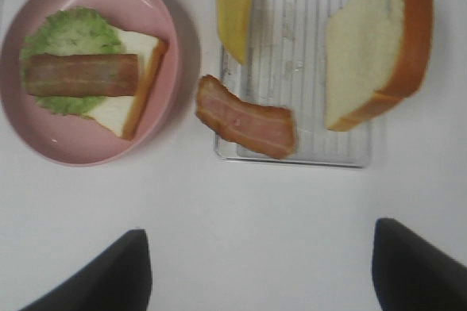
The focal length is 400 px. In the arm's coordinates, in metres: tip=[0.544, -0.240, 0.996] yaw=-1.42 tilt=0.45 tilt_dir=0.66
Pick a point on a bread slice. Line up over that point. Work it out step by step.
Bread slice: pixel (378, 36)
Spot straight below the gripper: (311, 190)
Offset right in the picture ≈ 0.051 m
Offset up in the picture ≈ 0.113 m
Picture right, in the arm's axes = (cos(yaw), sin(yaw)) = (cos(-1.42), sin(-1.42)) = (0.150, -0.989)
Picture up, in the arm's axes = (-sin(yaw), cos(yaw)) = (0.989, 0.150)
Move = offset right × picture right + offset up × picture up = 0.051 × (0.150, -0.989) + 0.113 × (0.989, 0.150) = (0.119, -0.033) m
New position = tip + move = (0.544, -0.240) + (0.119, -0.033) = (0.663, -0.273) m
Length of the move = √(0.119² + (-0.033)²) = 0.123 m
Lined up before the move (within 0.02 m)? 0.123 ≥ 0.02, so no
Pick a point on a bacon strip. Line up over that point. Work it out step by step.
Bacon strip: pixel (75, 75)
Spot straight below the gripper: (311, 190)
Offset right in the picture ≈ -0.235 m
Offset up in the picture ≈ 0.113 m
Picture right, in the arm's axes = (cos(yaw), sin(yaw)) = (cos(-1.42), sin(-1.42)) = (0.150, -0.989)
Picture up, in the arm's axes = (-sin(yaw), cos(yaw)) = (0.989, 0.150)
Move = offset right × picture right + offset up × picture up = -0.235 × (0.150, -0.989) + 0.113 × (0.989, 0.150) = (0.077, 0.249) m
New position = tip + move = (0.544, -0.240) + (0.077, 0.249) = (0.621, 0.009) m
Length of the move = √(0.077² + 0.249²) = 0.261 m
Lined up before the move (within 0.02 m)? 0.261 ≥ 0.02, so no
